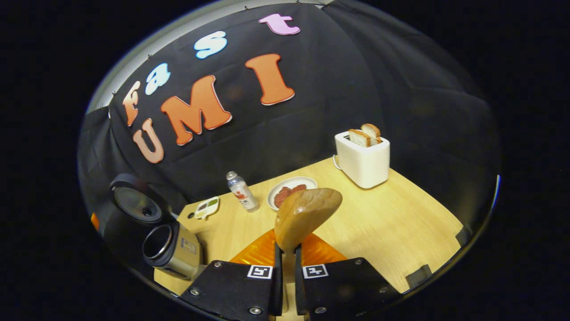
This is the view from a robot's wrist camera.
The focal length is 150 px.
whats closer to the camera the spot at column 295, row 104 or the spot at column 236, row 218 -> The spot at column 236, row 218
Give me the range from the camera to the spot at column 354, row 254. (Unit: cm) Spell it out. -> Twenty-four centimetres
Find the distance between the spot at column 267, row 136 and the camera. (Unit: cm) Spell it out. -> Sixty-six centimetres
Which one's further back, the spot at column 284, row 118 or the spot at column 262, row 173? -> The spot at column 262, row 173
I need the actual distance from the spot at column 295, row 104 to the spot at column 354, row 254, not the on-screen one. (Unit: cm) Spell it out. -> Sixty-seven centimetres
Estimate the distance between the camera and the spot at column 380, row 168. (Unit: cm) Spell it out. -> Thirty-seven centimetres
